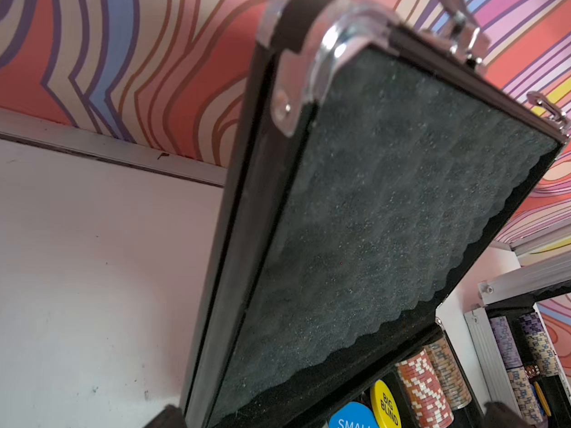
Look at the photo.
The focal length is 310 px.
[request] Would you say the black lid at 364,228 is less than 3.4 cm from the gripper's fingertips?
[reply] no
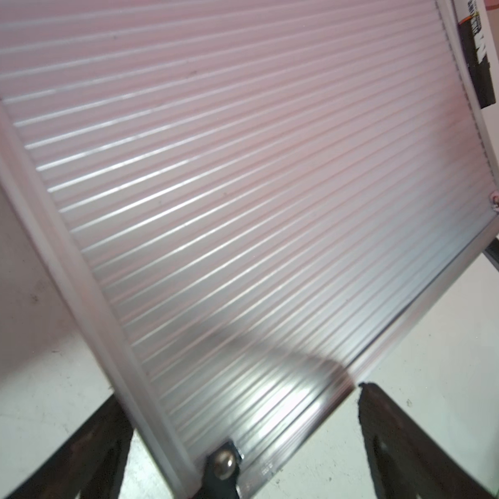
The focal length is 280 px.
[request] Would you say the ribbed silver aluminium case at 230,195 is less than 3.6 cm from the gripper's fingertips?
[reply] no
